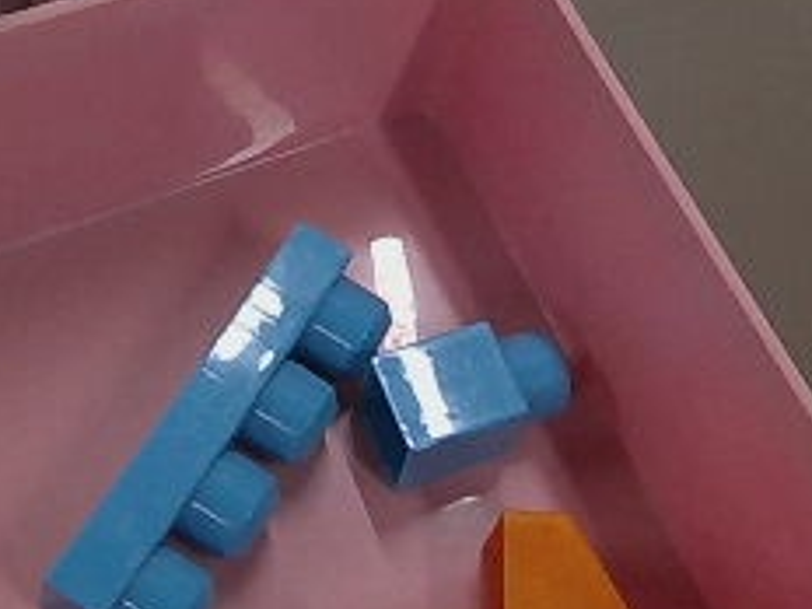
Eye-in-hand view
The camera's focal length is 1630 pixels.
Am I right that the small blue block at x=449, y=404 is wider than 2.1 centimetres? True or false?
True.
Estimate the actual length of the small blue block at x=449, y=404. Tell me briefly.
6.1 centimetres.
